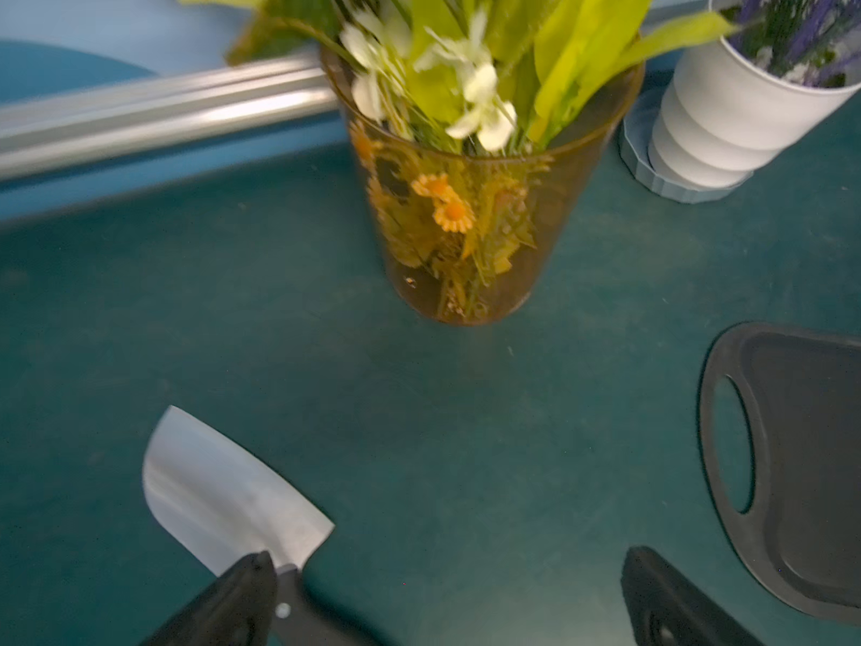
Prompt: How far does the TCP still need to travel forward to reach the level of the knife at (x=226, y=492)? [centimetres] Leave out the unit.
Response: 11.9

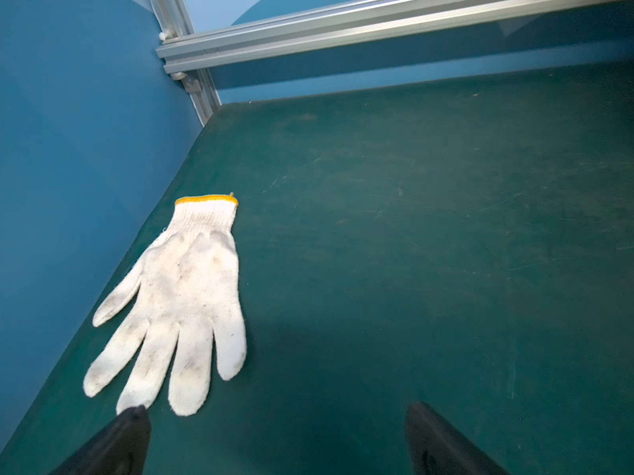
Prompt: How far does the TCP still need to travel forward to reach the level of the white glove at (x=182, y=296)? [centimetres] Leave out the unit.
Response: 12.9

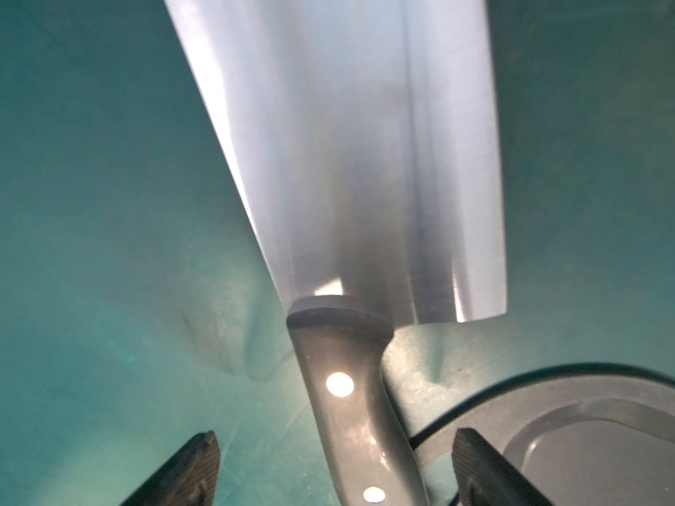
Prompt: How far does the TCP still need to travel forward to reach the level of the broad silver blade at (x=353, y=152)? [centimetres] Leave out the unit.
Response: 2.0

